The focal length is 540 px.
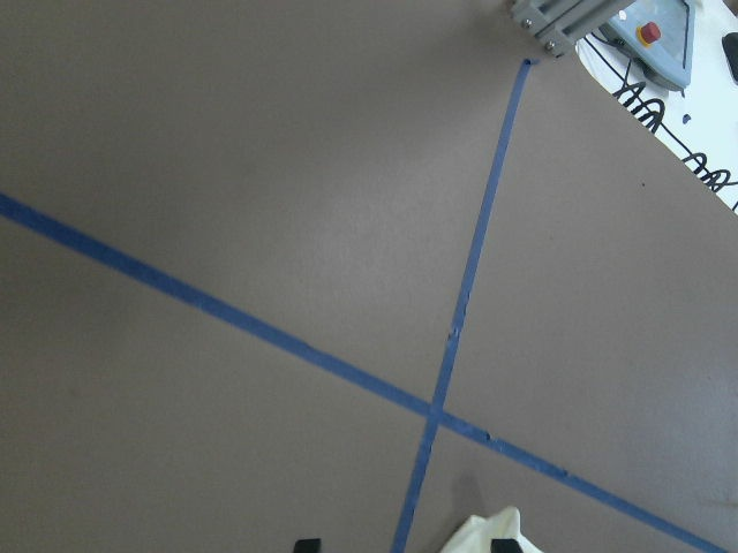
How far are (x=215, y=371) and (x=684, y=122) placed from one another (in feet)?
2.921

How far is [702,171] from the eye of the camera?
2.443 ft

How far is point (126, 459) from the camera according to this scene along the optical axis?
0.250 m

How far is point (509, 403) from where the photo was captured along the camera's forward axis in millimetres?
385

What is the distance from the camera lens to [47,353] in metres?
0.244

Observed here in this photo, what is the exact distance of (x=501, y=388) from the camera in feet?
1.263

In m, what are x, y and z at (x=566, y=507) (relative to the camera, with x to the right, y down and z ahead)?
(0.144, 0.167, 0.392)

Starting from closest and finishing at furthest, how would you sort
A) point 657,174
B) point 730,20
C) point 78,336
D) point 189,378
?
1. point 78,336
2. point 189,378
3. point 657,174
4. point 730,20

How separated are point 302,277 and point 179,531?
148 mm

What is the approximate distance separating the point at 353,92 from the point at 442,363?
0.198 meters

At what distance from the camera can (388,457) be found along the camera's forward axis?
323 millimetres

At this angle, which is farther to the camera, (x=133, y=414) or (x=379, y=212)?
(x=379, y=212)

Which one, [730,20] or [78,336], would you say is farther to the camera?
[730,20]

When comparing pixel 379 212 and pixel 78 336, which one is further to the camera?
pixel 379 212

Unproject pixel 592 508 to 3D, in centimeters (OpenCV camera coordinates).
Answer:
(16.9, 17.4, 40.6)

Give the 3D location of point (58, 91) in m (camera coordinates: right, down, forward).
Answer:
(-0.159, -0.096, 0.273)

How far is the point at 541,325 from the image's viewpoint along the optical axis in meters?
0.423

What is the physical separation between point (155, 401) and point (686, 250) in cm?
55.2

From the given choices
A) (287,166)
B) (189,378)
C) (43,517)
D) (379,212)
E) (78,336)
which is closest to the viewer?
(43,517)

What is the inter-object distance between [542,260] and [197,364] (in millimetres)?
291

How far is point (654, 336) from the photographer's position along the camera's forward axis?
504 millimetres

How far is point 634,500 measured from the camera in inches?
17.14

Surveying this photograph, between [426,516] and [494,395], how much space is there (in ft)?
0.320
